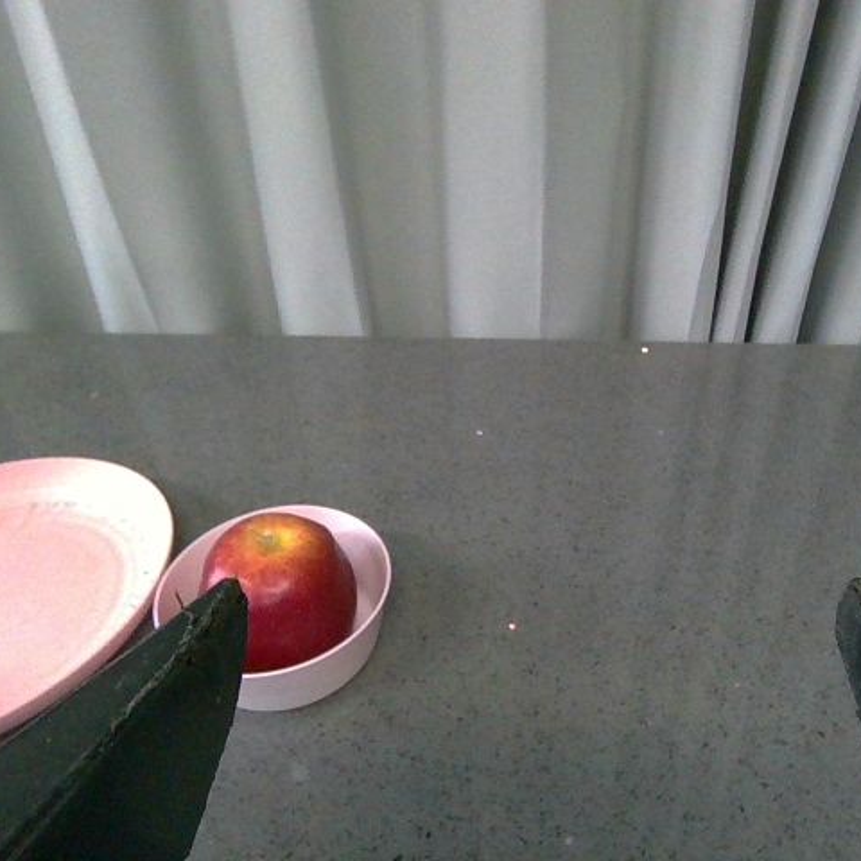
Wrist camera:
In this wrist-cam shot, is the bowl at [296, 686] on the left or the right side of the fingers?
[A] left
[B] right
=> [A]
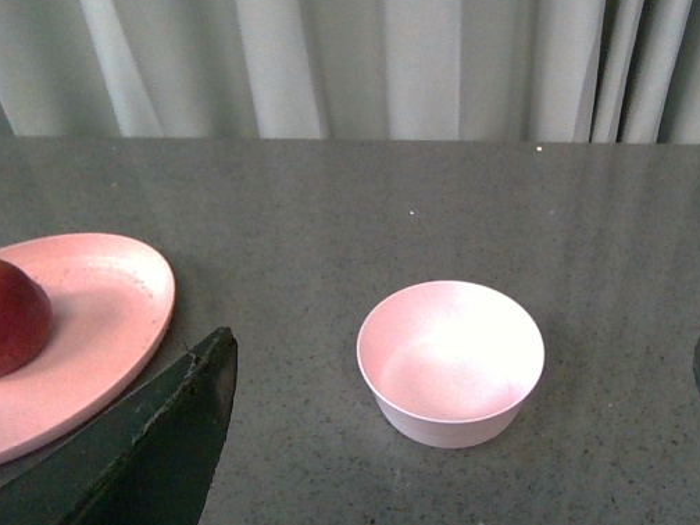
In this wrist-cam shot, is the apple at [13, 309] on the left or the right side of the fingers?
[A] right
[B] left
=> [B]
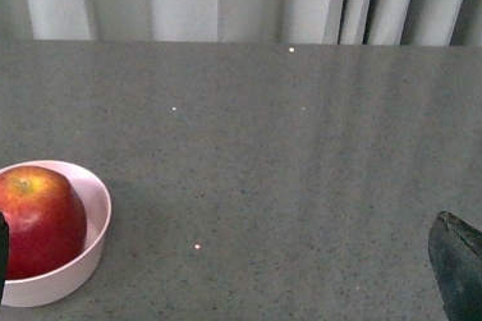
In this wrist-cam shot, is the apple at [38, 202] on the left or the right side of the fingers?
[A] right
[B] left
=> [B]
